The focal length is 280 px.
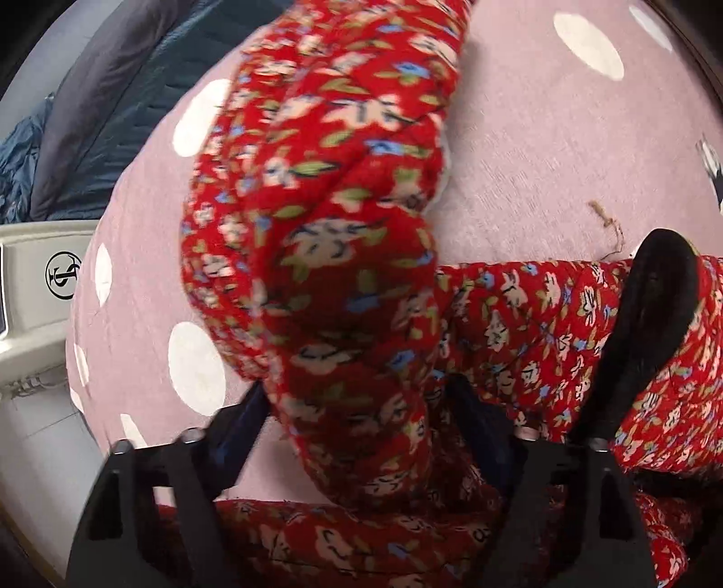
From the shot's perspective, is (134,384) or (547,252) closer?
(547,252)

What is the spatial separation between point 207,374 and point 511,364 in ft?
0.700

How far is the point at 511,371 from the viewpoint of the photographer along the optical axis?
11.4 centimetres

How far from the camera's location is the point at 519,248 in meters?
0.131

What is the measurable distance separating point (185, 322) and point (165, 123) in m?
0.194

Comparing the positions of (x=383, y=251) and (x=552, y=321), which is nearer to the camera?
(x=383, y=251)

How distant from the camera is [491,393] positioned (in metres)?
0.120

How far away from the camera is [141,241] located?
0.201 m

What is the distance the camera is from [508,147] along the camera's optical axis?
12.3cm

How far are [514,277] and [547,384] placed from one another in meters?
0.056

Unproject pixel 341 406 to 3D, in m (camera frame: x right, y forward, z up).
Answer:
(-0.006, 0.084, -0.032)

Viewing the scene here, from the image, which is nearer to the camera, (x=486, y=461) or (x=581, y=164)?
(x=486, y=461)

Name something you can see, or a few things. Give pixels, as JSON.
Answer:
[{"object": "red floral padded garment", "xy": [316, 253]}, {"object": "white box", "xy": [41, 271]}]

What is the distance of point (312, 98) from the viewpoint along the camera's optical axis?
0.211 feet

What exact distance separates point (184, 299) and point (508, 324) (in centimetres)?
22.4

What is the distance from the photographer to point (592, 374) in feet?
0.346

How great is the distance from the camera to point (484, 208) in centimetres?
13.4

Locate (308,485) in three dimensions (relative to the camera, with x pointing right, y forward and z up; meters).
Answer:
(-0.041, 0.182, -0.141)
